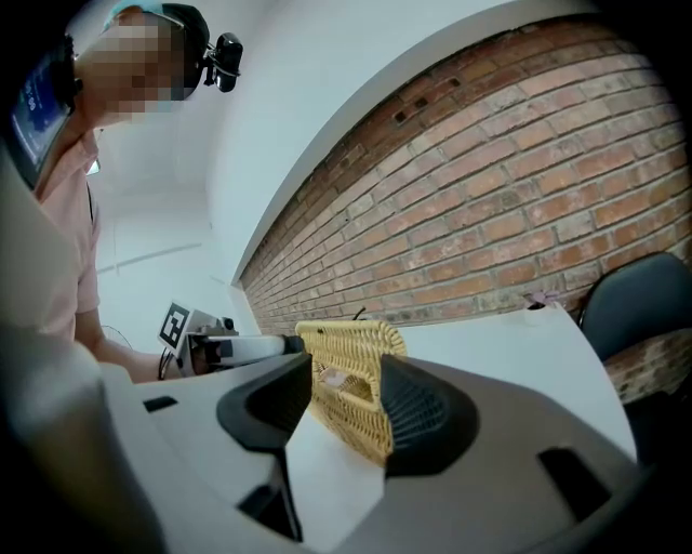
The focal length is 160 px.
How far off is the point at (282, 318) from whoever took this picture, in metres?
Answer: 1.241 metres.
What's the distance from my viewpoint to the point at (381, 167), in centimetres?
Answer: 44.7 centimetres.
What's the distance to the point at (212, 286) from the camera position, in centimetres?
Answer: 174.2 centimetres.
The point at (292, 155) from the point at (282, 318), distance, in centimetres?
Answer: 112.5 centimetres.
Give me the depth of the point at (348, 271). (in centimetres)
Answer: 64.8 centimetres.
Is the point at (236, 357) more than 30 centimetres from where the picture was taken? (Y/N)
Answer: N.
